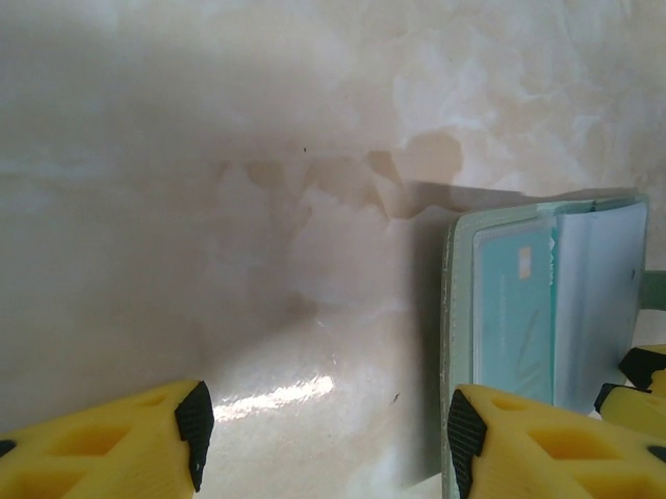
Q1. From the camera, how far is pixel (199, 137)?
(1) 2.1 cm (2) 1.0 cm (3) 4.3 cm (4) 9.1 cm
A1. (4) 9.1 cm

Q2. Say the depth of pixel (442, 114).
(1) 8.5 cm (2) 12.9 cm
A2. (2) 12.9 cm

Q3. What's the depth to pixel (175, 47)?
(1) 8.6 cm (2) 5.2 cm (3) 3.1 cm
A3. (1) 8.6 cm

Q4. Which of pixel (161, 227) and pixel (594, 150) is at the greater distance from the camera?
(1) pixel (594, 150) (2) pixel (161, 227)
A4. (1) pixel (594, 150)

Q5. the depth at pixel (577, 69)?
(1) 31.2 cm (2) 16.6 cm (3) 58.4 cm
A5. (2) 16.6 cm

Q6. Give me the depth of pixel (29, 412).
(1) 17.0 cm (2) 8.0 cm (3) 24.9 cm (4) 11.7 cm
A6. (2) 8.0 cm

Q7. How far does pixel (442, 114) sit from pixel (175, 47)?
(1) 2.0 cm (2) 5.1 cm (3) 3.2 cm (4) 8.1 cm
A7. (4) 8.1 cm

